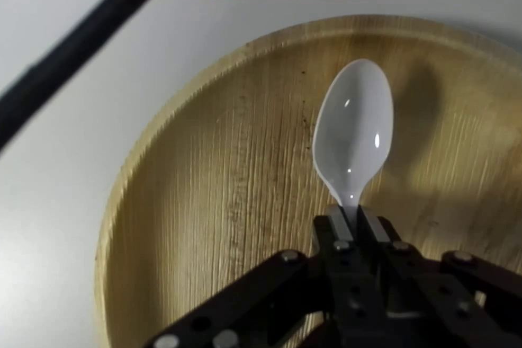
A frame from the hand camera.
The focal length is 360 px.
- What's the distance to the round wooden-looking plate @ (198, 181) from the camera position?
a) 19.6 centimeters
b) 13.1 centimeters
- a
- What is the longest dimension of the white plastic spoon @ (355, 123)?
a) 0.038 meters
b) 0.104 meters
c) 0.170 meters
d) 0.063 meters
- d
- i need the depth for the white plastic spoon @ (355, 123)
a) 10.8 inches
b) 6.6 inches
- b
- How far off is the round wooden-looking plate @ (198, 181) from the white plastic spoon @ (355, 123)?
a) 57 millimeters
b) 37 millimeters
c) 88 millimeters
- c
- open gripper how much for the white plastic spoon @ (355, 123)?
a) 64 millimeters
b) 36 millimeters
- b
